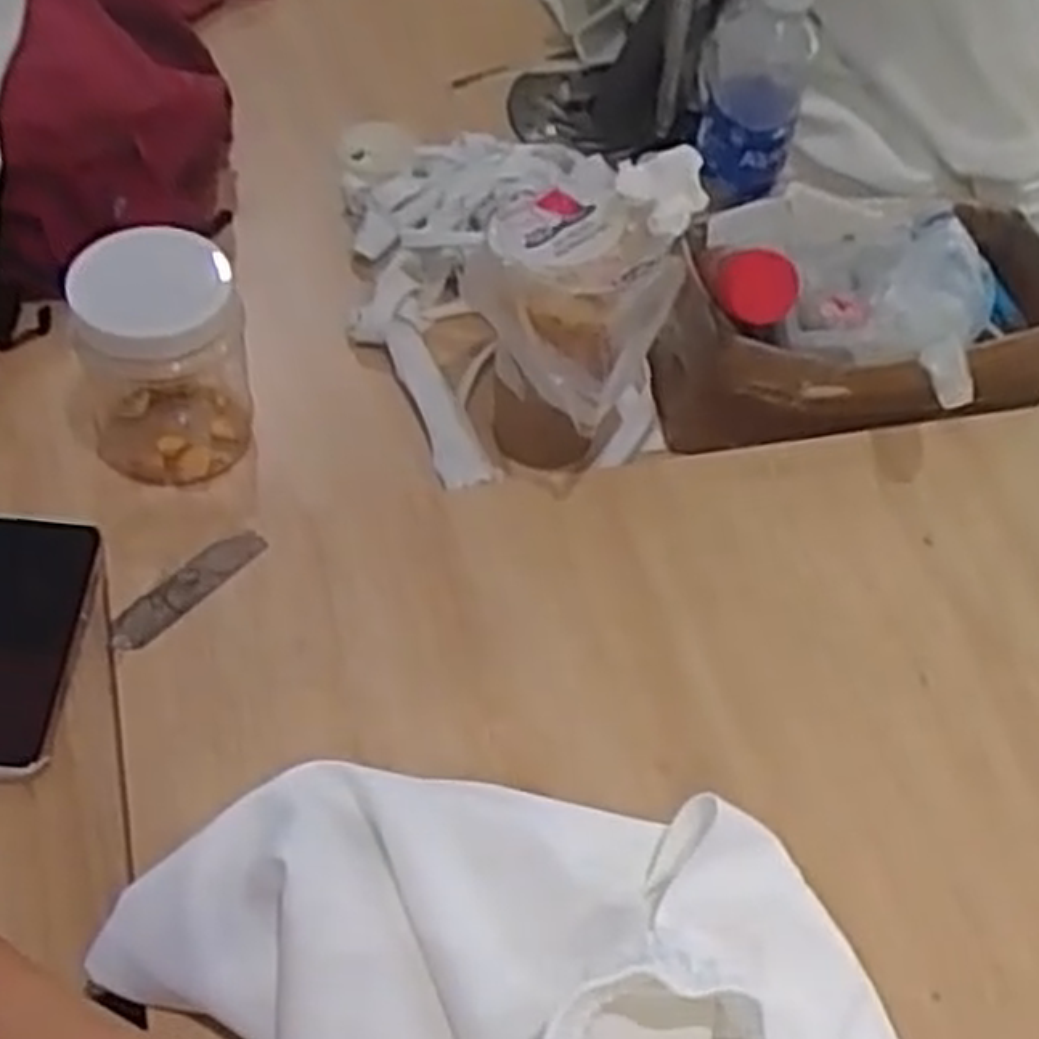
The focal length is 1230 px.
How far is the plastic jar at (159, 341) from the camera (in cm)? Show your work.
Endpoints: (138, 228), (186, 486)
True size ≈ 15.3 cm
Size in the image = √((186 − 138)² + (486 − 228)²) = 262 px
Distance = focal length × true size ÷ size in the image = 1230 × 15.3 ÷ 262 = 71.8 cm
